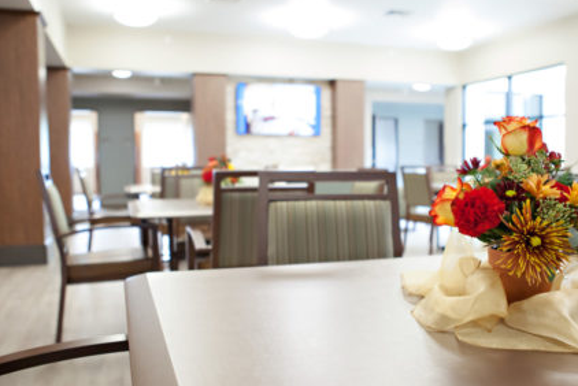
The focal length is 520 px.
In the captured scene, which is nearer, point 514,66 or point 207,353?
point 207,353

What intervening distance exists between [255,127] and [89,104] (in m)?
5.52

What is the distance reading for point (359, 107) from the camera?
27.7ft

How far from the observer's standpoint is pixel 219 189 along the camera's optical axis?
2141mm

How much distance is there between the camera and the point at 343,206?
1.62 meters

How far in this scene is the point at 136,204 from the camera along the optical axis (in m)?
3.29

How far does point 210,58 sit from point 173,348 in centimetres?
758

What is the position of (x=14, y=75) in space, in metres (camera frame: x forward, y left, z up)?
(4.62, 2.36, 1.01)

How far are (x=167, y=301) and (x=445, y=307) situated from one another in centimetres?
50

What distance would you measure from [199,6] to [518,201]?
6305mm

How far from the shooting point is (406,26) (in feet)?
23.6

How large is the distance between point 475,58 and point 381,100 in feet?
9.57

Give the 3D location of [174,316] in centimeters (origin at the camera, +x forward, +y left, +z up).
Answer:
(87, 19, -20)

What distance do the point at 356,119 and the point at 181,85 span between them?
3.67m

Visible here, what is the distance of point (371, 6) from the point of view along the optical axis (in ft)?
20.7

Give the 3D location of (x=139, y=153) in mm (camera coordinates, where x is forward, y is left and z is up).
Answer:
(15113, 4267, 1109)

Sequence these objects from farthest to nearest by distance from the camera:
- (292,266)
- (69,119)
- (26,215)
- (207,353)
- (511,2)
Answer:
(69,119) → (511,2) → (26,215) → (292,266) → (207,353)

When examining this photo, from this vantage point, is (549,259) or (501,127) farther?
(501,127)

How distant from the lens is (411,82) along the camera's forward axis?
8.71m

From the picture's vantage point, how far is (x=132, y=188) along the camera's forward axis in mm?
5929

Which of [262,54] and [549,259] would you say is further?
[262,54]

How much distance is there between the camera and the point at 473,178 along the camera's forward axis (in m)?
0.90

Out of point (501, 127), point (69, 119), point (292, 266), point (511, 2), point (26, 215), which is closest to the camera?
point (501, 127)
